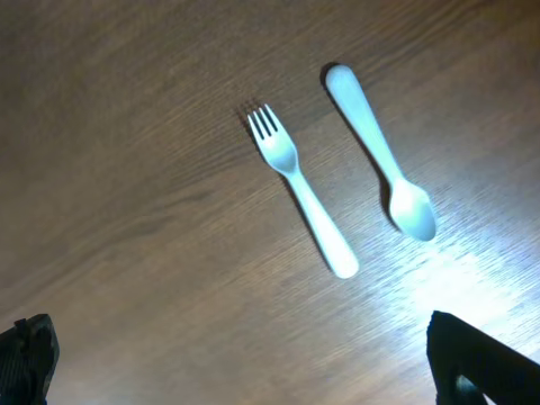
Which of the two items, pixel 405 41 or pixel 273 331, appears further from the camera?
pixel 273 331

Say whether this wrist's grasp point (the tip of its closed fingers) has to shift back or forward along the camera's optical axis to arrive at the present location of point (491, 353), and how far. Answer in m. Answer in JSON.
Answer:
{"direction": "back", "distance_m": 0.017}

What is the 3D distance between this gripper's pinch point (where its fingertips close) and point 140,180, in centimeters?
22.6

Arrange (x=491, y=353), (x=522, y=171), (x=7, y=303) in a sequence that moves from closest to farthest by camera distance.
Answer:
(x=491, y=353) → (x=7, y=303) → (x=522, y=171)

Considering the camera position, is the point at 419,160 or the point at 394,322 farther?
the point at 394,322

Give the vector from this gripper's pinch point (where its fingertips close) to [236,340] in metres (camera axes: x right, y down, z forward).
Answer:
(-0.020, 0.089, 0.231)

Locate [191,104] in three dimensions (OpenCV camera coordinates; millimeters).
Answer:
(-63, -79, 286)

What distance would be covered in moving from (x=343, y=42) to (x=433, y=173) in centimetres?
13.1

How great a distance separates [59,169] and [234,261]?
165 millimetres

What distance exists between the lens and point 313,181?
12.12 inches

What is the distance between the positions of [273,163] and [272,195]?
1.07 inches

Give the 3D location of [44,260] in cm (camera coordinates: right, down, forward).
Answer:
(-19.3, 5.0, 29.4)

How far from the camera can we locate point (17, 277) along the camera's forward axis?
0.963ft

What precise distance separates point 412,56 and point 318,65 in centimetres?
7.4

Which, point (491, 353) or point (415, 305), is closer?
point (491, 353)

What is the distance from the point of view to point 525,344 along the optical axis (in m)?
0.36

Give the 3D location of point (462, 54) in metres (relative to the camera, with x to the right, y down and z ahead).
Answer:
(0.152, -0.118, 0.304)

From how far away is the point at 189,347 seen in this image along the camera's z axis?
1.054ft

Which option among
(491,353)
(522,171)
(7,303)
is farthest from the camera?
(522,171)

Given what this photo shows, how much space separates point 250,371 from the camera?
0.33 m

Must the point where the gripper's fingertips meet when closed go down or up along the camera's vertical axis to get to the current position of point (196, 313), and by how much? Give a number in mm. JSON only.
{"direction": "down", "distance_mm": 63}

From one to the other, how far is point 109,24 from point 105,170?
11.4cm

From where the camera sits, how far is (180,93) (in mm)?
284

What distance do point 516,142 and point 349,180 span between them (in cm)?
14.2

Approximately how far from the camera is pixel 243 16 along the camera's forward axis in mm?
280

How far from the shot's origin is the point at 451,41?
0.987 feet

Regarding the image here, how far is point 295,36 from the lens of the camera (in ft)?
0.94
